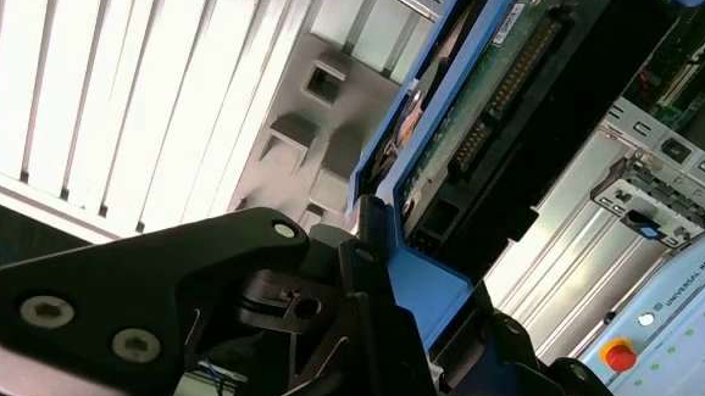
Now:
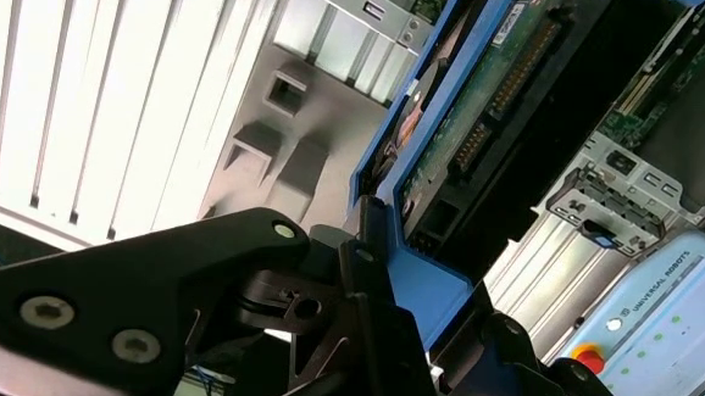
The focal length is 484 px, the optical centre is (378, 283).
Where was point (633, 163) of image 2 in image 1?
[688, 151]
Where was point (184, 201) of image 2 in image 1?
[215, 194]
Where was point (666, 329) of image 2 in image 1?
[698, 324]
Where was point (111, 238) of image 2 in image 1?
[139, 231]
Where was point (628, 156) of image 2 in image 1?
[683, 144]
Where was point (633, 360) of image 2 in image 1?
[663, 355]
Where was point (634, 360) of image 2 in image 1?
[665, 355]
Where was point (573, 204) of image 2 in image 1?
[619, 194]
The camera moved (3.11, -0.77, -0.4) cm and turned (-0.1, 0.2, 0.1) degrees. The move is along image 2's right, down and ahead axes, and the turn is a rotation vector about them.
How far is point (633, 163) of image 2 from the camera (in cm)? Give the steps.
In image 1: (688, 151)
Lens distortion: small
Corrected for the turn = (688, 151) rotated by (0.1, -0.2, -0.1) degrees = (686, 150)
Parallax in x = 686 − 633 = 53 px
Pixels from centre = 686 − 378 = 308 px
Depth = (focal length × move right − pixels from centre × move ahead) ÷ parallax = (484 × 3.11 − 308 × (-0.4)) ÷ 53 = (1505.24 − (-123.2)) ÷ 53 = 1628.44 ÷ 53 = 30.7 cm
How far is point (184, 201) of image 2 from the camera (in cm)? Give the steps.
In image 1: (215, 194)
Lens distortion: small
Corrected for the turn = (215, 194) rotated by (0.1, -0.2, -0.1) degrees = (213, 193)
Parallax in x = 213 − 184 = 29 px
Pixels from centre = 213 − 378 = -165 px
Depth = (focal length × move right − pixels from centre × move ahead) ÷ parallax = (484 × 3.11 − (-165) × (-0.4)) ÷ 29 = (1505.24 − 66) ÷ 29 = 1439.24 ÷ 29 = 49.6 cm
